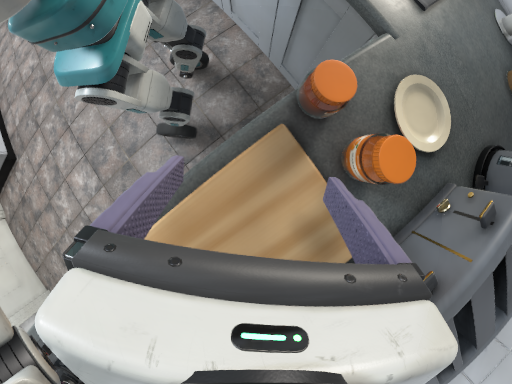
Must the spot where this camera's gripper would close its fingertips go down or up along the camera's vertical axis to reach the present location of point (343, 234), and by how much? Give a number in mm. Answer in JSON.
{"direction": "down", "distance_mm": 42}

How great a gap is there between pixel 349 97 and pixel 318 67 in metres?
0.051

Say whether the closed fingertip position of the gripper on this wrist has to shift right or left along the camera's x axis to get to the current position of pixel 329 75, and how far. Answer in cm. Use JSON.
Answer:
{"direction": "right", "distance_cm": 8.7}

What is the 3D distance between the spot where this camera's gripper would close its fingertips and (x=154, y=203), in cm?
9.6

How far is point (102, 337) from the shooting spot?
0.040 m

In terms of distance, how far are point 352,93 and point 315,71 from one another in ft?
0.169

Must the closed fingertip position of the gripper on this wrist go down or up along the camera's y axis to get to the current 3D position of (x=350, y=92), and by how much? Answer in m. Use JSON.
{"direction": "up", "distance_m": 0.107}

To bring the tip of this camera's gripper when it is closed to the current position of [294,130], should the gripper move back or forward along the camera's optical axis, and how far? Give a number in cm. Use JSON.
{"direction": "forward", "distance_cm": 13.7}

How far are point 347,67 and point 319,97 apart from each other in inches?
2.14

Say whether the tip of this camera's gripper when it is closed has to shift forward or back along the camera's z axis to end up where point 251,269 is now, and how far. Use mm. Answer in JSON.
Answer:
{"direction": "back", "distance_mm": 135}

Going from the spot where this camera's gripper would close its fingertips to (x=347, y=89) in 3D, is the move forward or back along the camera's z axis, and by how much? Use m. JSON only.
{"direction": "forward", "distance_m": 0.043}

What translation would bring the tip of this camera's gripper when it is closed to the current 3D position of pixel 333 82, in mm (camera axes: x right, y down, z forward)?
(91, -117, 42)

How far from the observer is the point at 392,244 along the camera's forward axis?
4.54 inches

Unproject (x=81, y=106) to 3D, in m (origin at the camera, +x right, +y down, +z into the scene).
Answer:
(-1.137, -0.557, 1.187)

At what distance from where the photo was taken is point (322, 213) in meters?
0.345

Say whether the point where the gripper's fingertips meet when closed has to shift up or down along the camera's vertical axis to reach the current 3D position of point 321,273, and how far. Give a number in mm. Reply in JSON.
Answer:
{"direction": "down", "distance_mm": 39}

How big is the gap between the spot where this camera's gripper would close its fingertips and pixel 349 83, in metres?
0.168

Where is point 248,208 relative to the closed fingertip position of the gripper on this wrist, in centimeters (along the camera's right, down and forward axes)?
(-1.1, 3.6, 13.4)

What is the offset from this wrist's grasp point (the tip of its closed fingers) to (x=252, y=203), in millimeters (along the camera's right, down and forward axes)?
(-5, 28, 133)

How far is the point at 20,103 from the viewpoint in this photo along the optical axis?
3.782ft
